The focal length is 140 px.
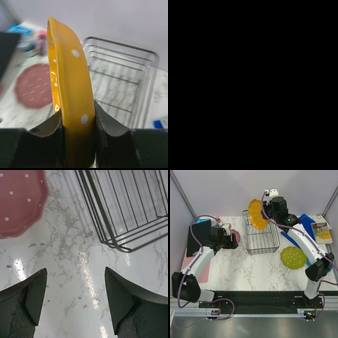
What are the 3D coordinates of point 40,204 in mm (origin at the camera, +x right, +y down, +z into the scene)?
(-85, -97, 263)

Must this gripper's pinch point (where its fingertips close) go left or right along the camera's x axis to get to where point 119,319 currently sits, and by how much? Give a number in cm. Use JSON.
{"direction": "right", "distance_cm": 3.5}

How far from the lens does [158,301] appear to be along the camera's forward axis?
0.064 metres

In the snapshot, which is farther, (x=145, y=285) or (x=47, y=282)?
(x=145, y=285)

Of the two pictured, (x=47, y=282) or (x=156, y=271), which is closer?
(x=47, y=282)

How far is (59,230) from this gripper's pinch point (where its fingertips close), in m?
0.166

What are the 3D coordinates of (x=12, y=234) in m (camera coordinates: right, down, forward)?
(-0.134, -0.036, 0.247)

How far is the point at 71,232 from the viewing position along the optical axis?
0.301m

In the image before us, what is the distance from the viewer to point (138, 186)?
1.139 feet

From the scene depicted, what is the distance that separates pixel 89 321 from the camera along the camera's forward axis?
0.328m

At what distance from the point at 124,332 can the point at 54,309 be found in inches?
9.44

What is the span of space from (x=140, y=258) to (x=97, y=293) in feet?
0.471

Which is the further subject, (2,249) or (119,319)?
(2,249)

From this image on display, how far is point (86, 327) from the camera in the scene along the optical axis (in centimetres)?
32.7

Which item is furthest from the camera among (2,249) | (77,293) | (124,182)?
(124,182)

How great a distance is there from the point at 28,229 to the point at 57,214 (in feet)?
0.222

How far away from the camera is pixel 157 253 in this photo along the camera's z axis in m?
0.379

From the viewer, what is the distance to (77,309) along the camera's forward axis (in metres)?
0.317

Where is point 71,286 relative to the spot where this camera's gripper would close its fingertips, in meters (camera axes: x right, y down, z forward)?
(-0.018, 0.054, 0.160)

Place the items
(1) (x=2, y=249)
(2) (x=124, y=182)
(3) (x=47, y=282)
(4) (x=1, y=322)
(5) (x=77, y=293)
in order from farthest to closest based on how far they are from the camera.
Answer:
(2) (x=124, y=182) > (5) (x=77, y=293) > (3) (x=47, y=282) > (1) (x=2, y=249) > (4) (x=1, y=322)

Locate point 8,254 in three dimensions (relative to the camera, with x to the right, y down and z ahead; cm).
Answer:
(-15.1, 0.1, 26.4)

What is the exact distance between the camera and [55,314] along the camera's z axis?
301 mm

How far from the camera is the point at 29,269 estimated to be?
0.912 ft

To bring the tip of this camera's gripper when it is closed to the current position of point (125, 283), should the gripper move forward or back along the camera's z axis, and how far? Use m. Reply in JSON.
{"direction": "back", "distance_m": 0.049}

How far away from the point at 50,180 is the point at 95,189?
13.7 centimetres

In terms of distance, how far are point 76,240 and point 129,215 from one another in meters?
0.152

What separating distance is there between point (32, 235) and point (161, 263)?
343 mm
